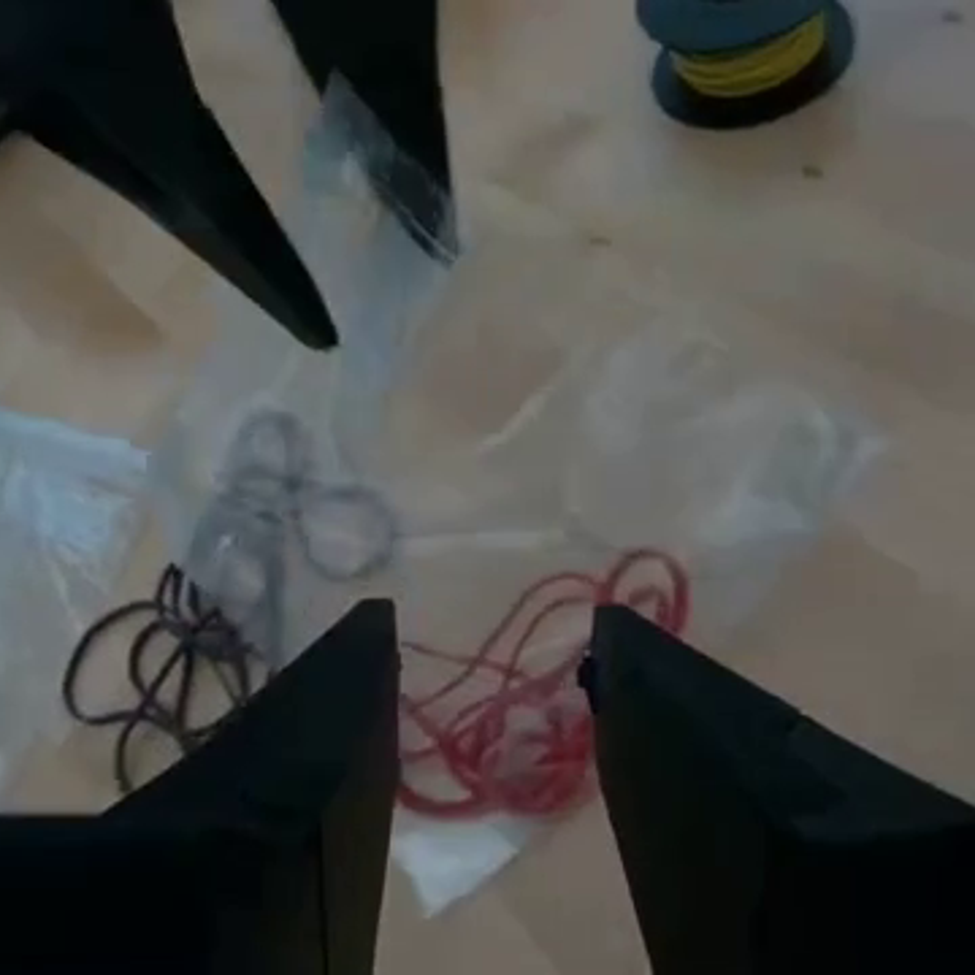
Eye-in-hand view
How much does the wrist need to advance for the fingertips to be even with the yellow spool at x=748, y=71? To be level with the yellow spool at x=748, y=71, the gripper must still advance 21.9 centimetres.
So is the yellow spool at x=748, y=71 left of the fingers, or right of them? The yellow spool at x=748, y=71 lies to the gripper's right.
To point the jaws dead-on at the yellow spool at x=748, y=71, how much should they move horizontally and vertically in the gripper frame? In the gripper's frame, pointing the fingers straight at the yellow spool at x=748, y=71 calls for a shift of 10.3 centimetres to the right and 8.4 centimetres up.
